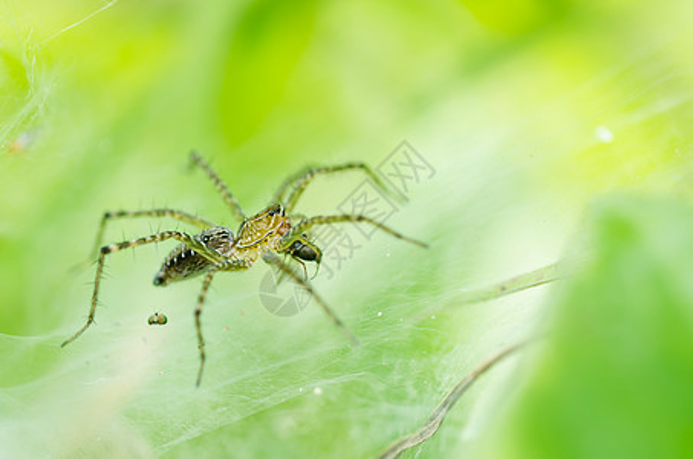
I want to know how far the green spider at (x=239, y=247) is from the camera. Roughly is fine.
Roughly 9 cm.
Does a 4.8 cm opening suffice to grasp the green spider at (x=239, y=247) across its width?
yes
